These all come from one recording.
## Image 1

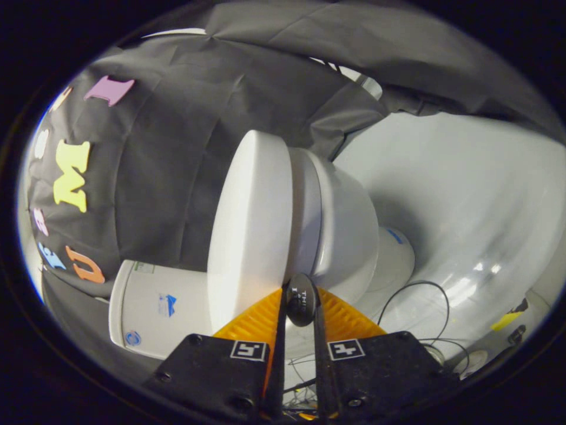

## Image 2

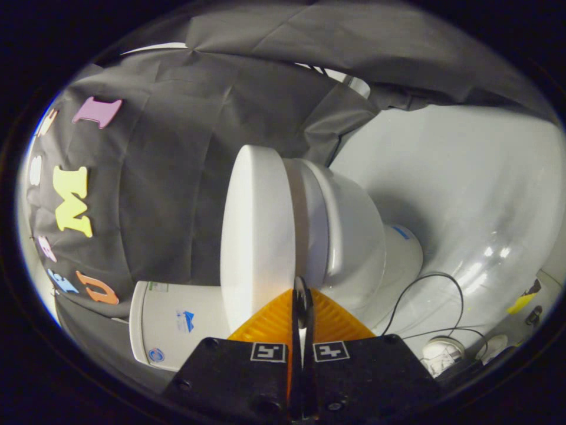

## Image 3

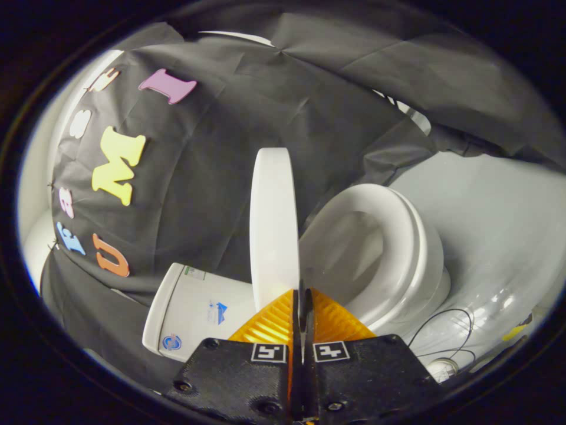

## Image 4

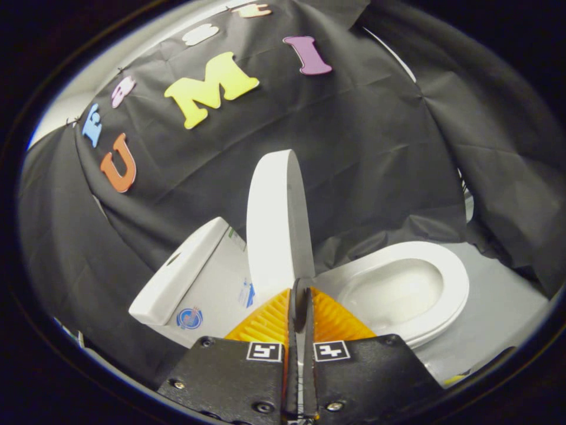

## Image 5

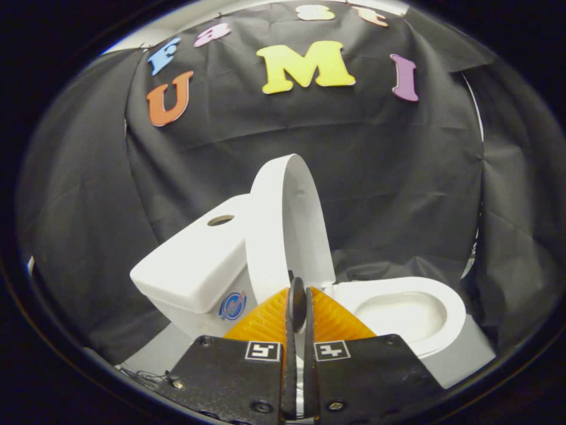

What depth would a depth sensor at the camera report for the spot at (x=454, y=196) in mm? Close to 696 mm.
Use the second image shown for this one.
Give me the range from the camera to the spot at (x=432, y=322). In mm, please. Estimated at 242 mm.
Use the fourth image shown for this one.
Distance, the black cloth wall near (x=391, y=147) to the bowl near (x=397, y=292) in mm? Estimated: 779 mm.
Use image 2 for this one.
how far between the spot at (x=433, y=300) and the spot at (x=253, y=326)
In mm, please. The distance is about 418 mm.
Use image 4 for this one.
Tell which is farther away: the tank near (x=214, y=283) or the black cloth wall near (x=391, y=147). My answer is the black cloth wall.
